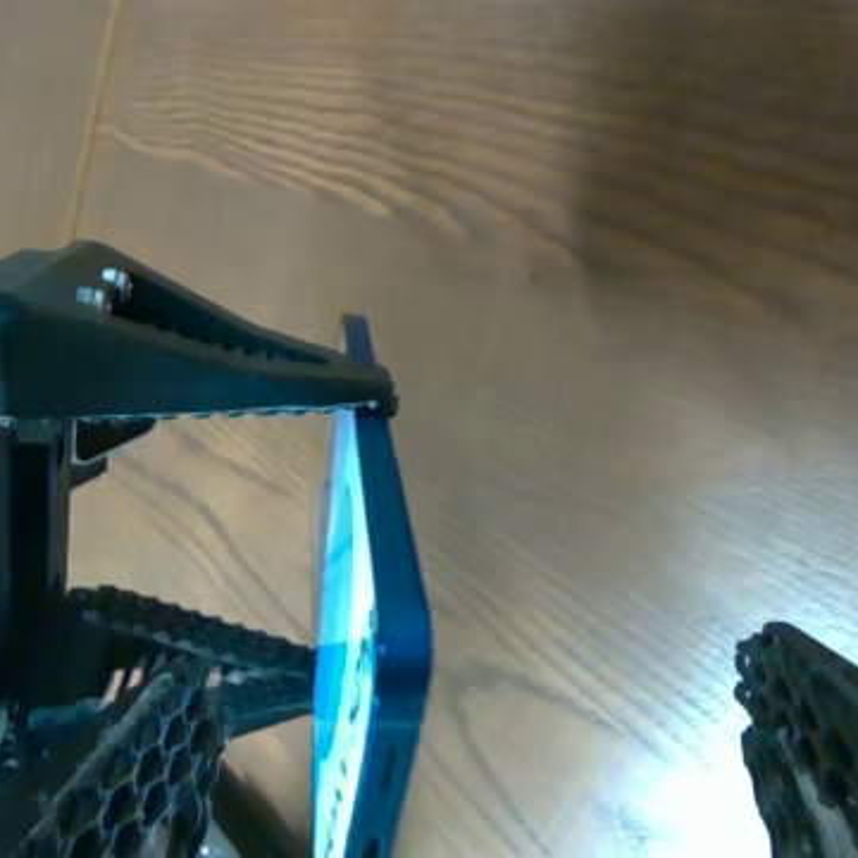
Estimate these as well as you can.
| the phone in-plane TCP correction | 1 cm to the left, 0 cm up |
